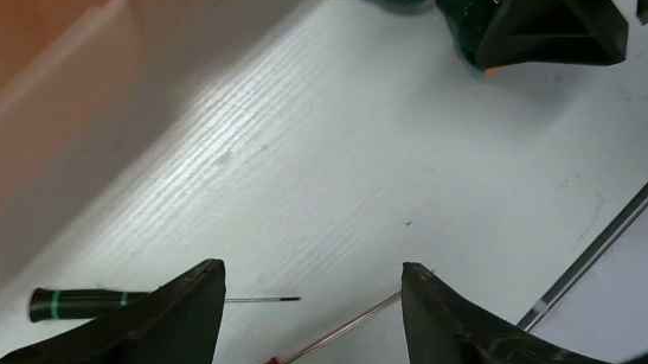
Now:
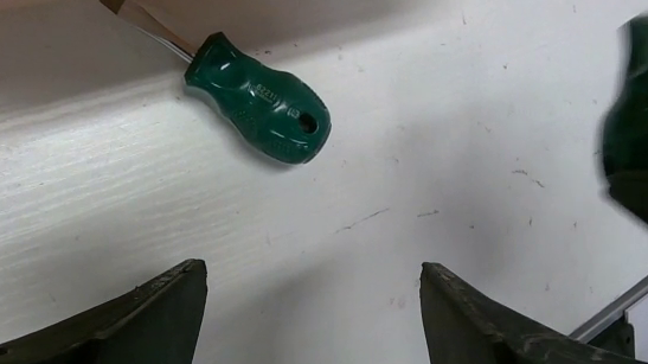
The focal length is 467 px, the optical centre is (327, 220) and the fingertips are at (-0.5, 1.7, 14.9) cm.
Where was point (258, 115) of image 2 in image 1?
out of view
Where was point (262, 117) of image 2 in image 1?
out of view
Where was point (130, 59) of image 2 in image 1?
out of view
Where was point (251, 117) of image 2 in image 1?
out of view
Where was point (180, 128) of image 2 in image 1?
[342, 14]
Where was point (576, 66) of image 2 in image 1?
out of view
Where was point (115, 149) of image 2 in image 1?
[303, 52]
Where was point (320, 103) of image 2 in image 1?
out of view
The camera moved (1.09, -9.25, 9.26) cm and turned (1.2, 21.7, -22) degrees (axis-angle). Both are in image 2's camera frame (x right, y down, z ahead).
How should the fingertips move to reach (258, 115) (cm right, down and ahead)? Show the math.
Match in image 1: out of view, so can't triangulate
Estimated depth ≈ 18.0 cm
Right of the camera = (x - centre x) * depth / focal length = (258 - 327) * 18.0 / 467 = -2.7 cm
Down from the camera = (y - centre y) * depth / focal length = (115 - 220) * 18.0 / 467 = -4.0 cm
Offset = (right, down, depth) - fingertips = (-2.7, -4.0, 18.0) - (-0.5, 1.7, 14.9) = (-2.2, -5.7, 3.1) cm
Between the fingers? no
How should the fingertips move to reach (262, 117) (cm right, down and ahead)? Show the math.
Match in image 1: out of view, so can't triangulate
Estimated depth ≈ 18.1 cm
Right of the camera = (x - centre x) * depth / focal length = (262 - 327) * 18.1 / 467 = -2.5 cm
Down from the camera = (y - centre y) * depth / focal length = (117 - 220) * 18.1 / 467 = -4.0 cm
Offset = (right, down, depth) - fingertips = (-2.5, -4.0, 18.1) - (-0.5, 1.7, 14.9) = (-2.0, -5.7, 3.2) cm
Between the fingers? no
